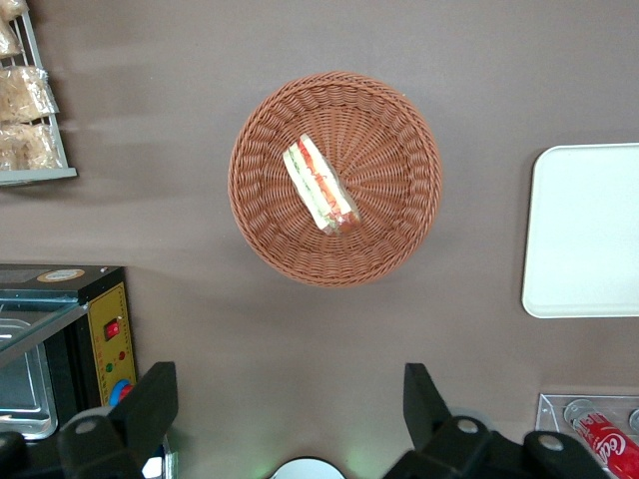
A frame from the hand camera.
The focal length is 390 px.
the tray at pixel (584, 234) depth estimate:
58 centimeters.
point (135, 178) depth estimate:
60 centimeters.
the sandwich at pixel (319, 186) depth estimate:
48 centimeters.
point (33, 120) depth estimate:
56 centimeters.
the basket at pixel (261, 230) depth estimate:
57 centimeters.
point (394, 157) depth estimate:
55 centimeters.
